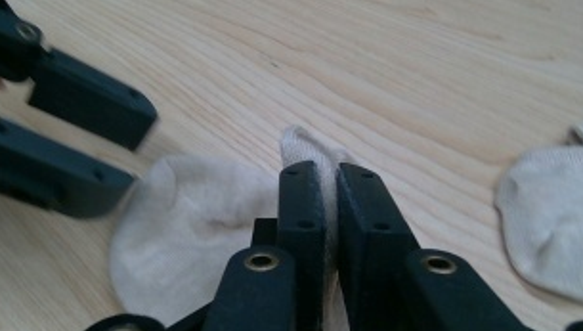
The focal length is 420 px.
**Question:** Estimate the camera's range to the point at (293, 297).
**Answer:** 64 mm

**Question:** Estimate the camera's range to the point at (484, 173).
**Answer:** 190 mm

**Question:** Estimate the camera's range to the point at (276, 199).
**Answer:** 174 mm

